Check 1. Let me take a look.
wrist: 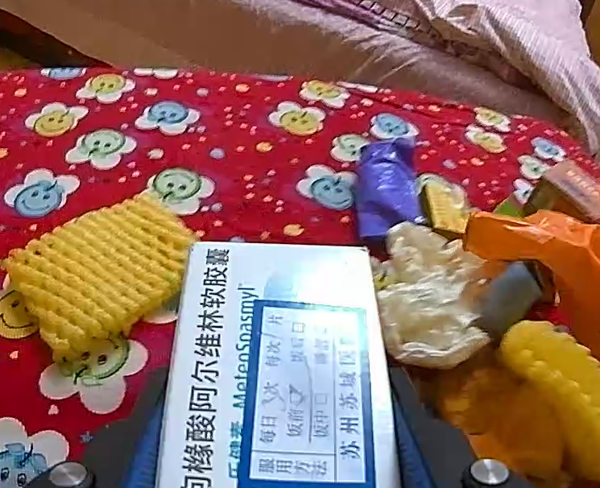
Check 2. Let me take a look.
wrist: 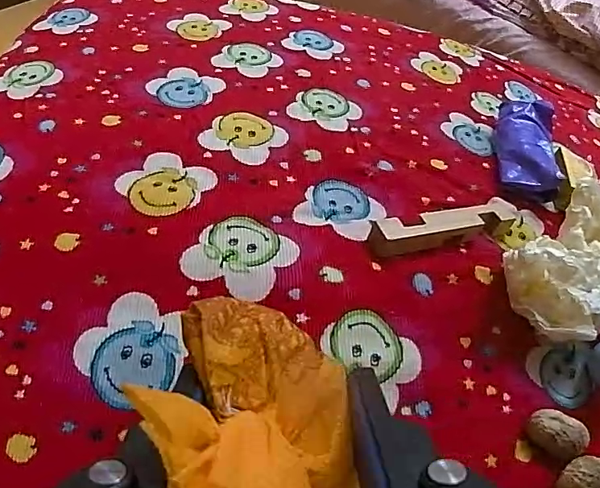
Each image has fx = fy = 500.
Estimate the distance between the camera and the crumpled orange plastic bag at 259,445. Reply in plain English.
I'd say 8.9 centimeters.

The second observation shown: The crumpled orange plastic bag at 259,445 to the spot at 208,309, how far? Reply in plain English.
Somewhere around 3.8 centimeters.

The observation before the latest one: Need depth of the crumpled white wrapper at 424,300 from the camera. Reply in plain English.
Somewhere near 18.0 centimeters.

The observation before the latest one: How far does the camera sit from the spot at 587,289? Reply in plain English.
I'd say 16.9 centimeters.

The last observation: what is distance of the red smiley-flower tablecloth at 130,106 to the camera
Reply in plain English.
Roughly 22.1 centimeters from the viewpoint.

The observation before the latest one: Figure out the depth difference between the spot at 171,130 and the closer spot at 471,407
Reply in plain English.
It's 12.1 centimeters farther away.

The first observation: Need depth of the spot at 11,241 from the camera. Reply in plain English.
20.5 centimeters from the camera.

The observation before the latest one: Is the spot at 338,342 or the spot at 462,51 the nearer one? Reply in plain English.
The spot at 338,342 is closer.

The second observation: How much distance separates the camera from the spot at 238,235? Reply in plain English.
That's 18.1 centimeters.

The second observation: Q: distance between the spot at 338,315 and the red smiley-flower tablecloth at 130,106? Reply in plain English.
14.1 centimeters

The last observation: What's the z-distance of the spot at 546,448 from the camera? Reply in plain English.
Close to 14.6 centimeters.

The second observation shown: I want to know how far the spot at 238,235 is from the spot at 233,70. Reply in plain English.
Estimated: 12.3 centimeters.

